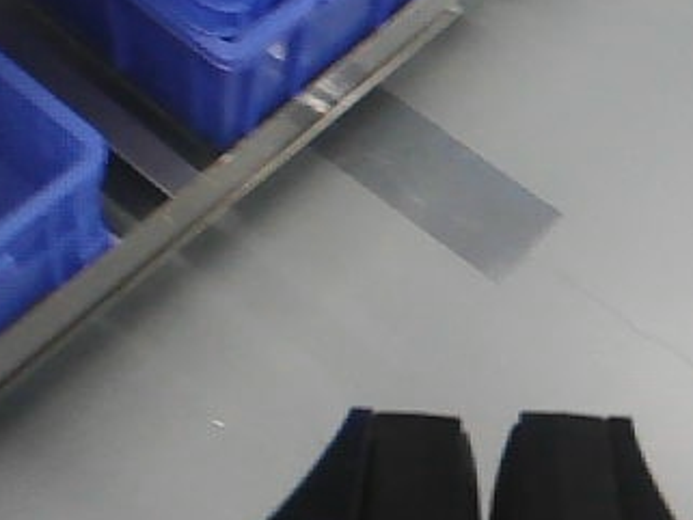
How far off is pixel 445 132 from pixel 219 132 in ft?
1.264

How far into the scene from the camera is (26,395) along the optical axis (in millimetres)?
1211

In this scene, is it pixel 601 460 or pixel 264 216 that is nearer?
pixel 601 460

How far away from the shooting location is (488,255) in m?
1.304

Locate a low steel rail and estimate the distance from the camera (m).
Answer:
[117, 249], 1.077 m

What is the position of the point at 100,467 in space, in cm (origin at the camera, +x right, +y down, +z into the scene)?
(-26.6, 22.6, 120.3)

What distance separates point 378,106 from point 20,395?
57.9cm

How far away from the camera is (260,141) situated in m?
1.190

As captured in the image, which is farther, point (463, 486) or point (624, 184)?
point (624, 184)

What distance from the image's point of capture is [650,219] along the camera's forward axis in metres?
1.317

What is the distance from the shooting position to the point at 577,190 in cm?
134.6

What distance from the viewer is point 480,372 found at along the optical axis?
4.015ft

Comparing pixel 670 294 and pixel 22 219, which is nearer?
pixel 22 219

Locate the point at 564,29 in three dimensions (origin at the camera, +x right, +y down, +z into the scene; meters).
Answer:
(0.317, -0.337, 1.529)

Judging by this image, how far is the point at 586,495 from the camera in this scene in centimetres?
11.3

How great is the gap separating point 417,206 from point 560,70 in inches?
12.20

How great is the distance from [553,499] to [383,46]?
3.904 feet

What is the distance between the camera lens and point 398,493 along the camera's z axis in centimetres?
11.6
